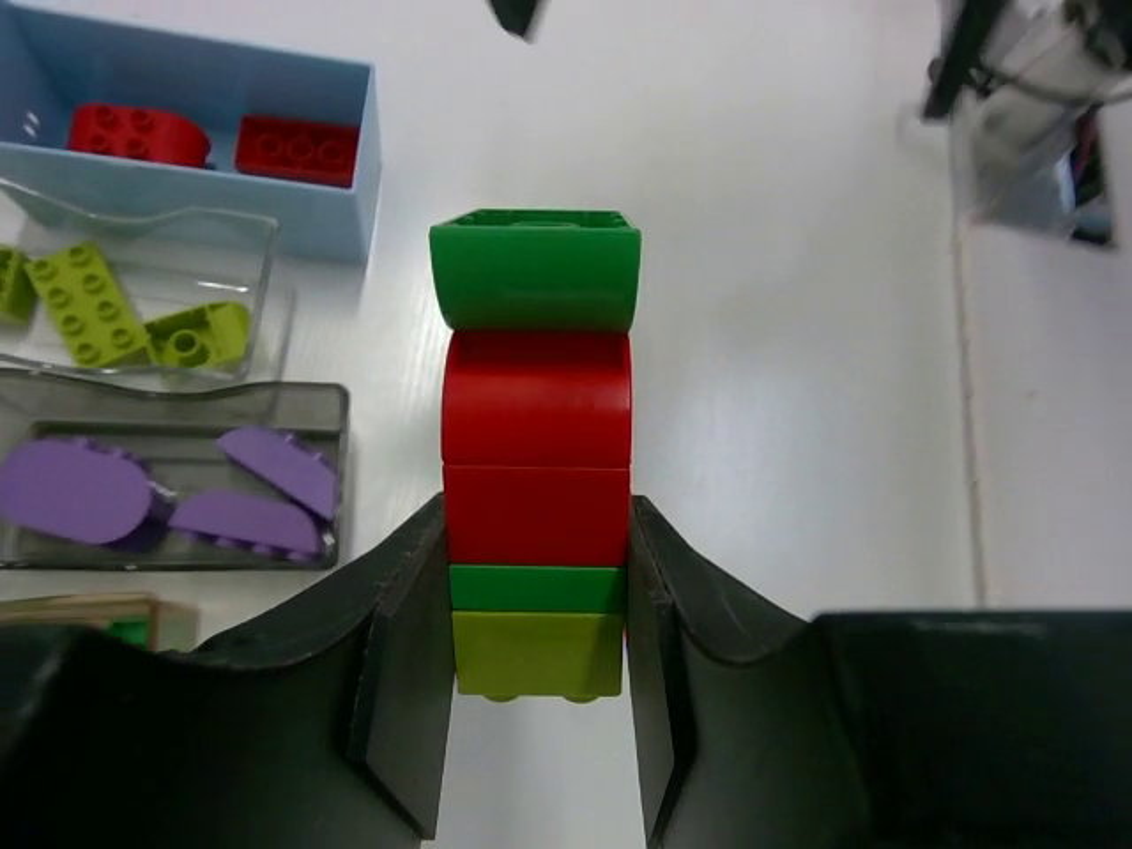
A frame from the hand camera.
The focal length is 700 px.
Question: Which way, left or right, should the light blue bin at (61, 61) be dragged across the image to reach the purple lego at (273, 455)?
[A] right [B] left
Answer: A

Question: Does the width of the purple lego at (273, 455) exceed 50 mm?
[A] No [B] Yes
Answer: A

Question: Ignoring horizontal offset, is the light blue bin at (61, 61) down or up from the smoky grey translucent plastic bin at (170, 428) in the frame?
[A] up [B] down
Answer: A

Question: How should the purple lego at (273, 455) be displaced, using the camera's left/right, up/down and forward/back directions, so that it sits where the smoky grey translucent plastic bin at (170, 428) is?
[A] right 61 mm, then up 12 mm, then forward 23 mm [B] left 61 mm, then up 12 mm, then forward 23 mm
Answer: B

